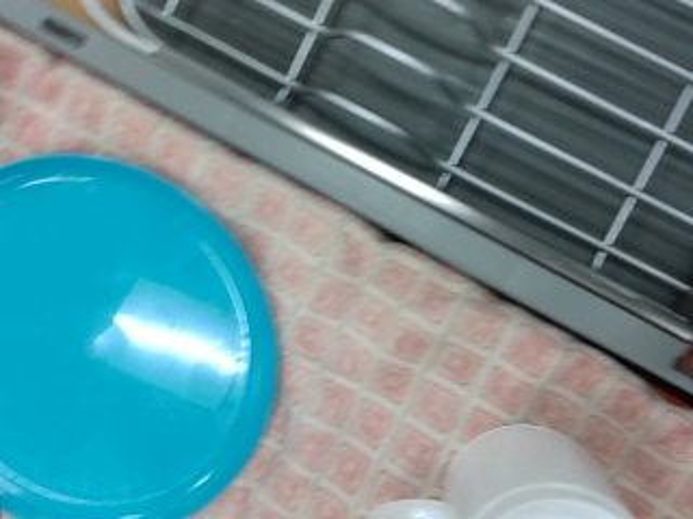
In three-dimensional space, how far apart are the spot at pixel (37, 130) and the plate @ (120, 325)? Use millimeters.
It comes to 95 millimeters.
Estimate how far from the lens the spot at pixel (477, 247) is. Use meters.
Around 0.262 meters.
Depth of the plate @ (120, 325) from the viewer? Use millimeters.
It's about 302 millimeters away.
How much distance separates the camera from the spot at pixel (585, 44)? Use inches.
Depth: 13.3 inches.
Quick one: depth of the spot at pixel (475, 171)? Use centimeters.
It's about 34.6 centimeters away.
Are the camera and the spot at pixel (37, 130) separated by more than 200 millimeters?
Yep
